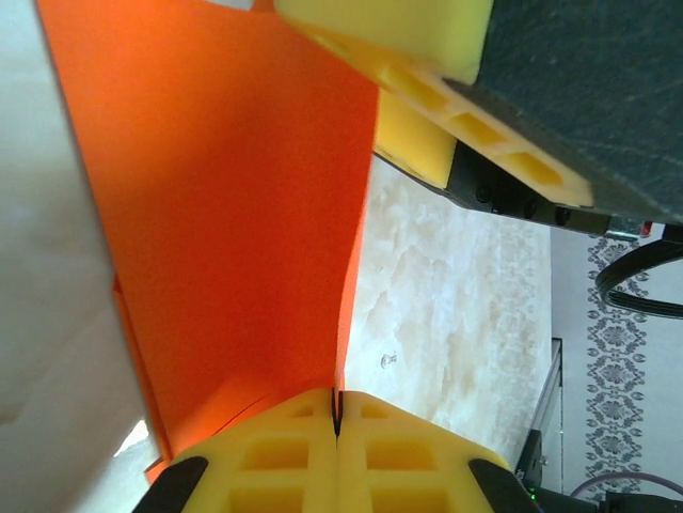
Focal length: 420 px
which is deeper the orange paper at pixel (225,214) or the spot at (53,47)
the orange paper at pixel (225,214)
which is deeper the spot at (619,454) or the spot at (65,379)
the spot at (619,454)
which is deeper the spot at (632,284) or the spot at (197,118)
the spot at (632,284)
